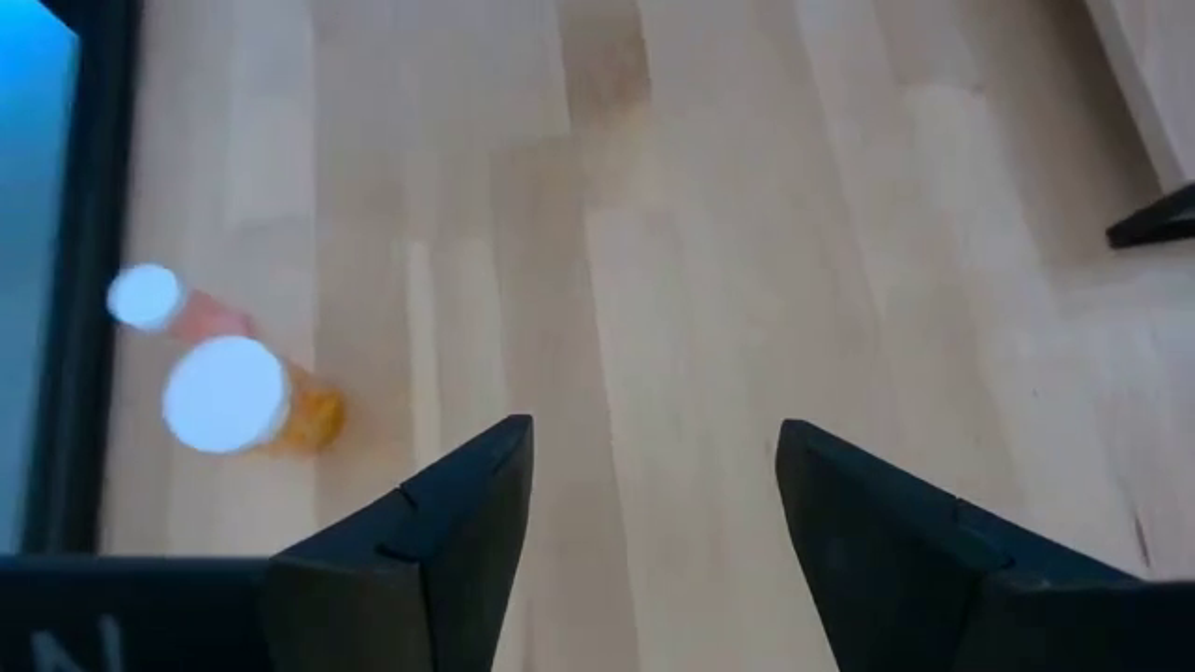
1. Does the white cap seen at (226, 394) fit in 3 cm of space side to side?
no
2. Could you work out the distance between the white cap seen at (226, 394) and the small pink bottle seen at (155, 305)? A rough figure will do.
5 cm
